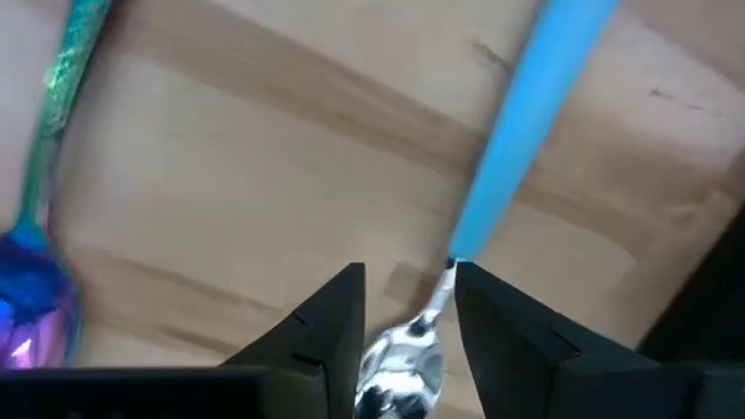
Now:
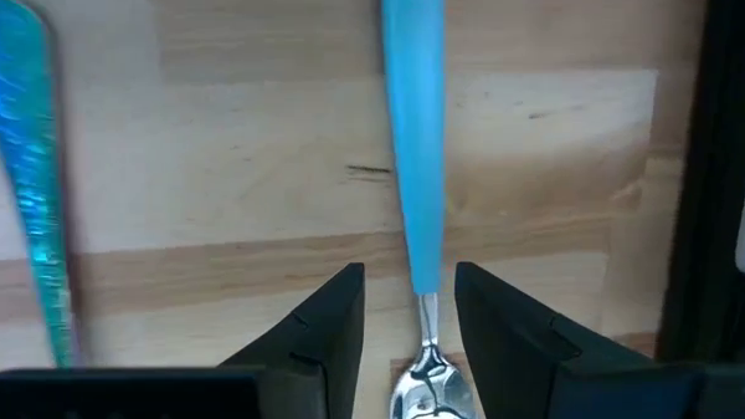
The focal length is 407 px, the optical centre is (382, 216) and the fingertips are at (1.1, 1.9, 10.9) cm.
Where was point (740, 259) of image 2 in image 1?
out of view
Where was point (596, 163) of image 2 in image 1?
[676, 168]
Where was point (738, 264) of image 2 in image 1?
out of view
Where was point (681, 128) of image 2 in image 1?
out of view
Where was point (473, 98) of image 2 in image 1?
[618, 43]
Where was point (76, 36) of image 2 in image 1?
out of view
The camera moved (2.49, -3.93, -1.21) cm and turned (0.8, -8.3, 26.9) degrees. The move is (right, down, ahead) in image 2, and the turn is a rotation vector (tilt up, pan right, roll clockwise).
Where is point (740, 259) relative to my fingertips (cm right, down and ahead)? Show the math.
In image 1: out of view, so can't triangulate
Depth by eye ≈ 11.1 cm
Right of the camera = (x − centre x) × depth ÷ focal length = (740 − 382) × 11.1 ÷ 407 = 9.8 cm
Down from the camera = (y − centre y) × depth ÷ focal length = (259 − 216) × 11.1 ÷ 407 = 1.2 cm
From the fingertips = (right, down, depth) − fingertips = (9.8, 1.2, 11.1) − (1.1, 1.9, 10.9) = (8.7, -0.7, 0.2) cm
Between the fingers? no
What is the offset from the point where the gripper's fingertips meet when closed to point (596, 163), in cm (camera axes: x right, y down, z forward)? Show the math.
In image 1: (676, 168)
Lens distortion: small
Corrected for the turn = (676, 168) rotated by (-0.8, 8.3, -26.9) degrees = (711, 11)
Parallax in y = 11 − 163 = -152 px
Pixels from centre = 11 − 216 = -205 px
Depth = (focal length × move down − pixels from centre × move ahead) ÷ parallax = (407 × (-3.93) − (-205) × (-1.21)) ÷ (-152) = (-1599.51 − 248.05) ÷ (-152) = -1847.56 ÷ (-152) = 12.2 cm
Right of the camera = (x − centre x) × depth ÷ focal length = (596 − 382) × 12.2 ÷ 407 = 6.4 cm
Down from the camera = (y − centre y) × depth ÷ focal length = (163 − 216) × 12.2 ÷ 407 = -1.6 cm
From the fingertips = (right, down, depth) − fingertips = (6.4, -1.6, 12.2) − (1.1, 1.9, 10.9) = (5.3, -3.5, 1.3) cm
Between the fingers? no
